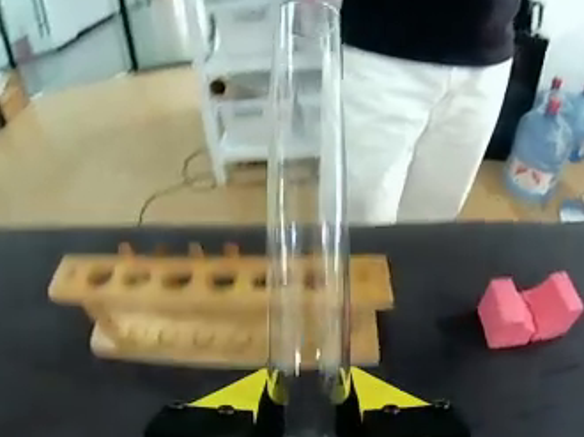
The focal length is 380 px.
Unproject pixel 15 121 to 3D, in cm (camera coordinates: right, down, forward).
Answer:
(-274.2, -98.5, 285.3)

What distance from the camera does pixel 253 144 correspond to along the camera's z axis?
5.423 ft

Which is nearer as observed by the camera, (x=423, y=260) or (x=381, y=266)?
(x=381, y=266)

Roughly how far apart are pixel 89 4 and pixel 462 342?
4.258 m

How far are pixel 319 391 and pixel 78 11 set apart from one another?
4404 mm

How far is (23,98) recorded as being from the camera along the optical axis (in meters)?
3.030

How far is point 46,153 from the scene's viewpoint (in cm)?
224.5

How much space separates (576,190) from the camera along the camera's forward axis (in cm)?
155.4

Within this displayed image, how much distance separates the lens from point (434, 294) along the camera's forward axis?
0.308 m

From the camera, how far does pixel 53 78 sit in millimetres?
3370

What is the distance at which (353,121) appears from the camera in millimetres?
695

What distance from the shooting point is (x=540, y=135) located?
130.3 centimetres

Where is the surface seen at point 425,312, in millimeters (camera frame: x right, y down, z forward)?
(113, 79, 296)

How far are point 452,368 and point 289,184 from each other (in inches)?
9.23

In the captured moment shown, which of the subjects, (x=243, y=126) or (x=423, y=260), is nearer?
(x=423, y=260)

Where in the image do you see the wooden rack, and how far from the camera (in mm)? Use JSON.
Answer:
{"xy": [222, 305], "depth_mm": 219}

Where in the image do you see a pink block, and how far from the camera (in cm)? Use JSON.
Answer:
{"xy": [535, 305], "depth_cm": 26.3}

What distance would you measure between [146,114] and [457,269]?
2.554 meters

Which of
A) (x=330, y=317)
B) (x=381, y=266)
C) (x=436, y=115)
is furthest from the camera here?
(x=436, y=115)

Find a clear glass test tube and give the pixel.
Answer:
(305, 232)
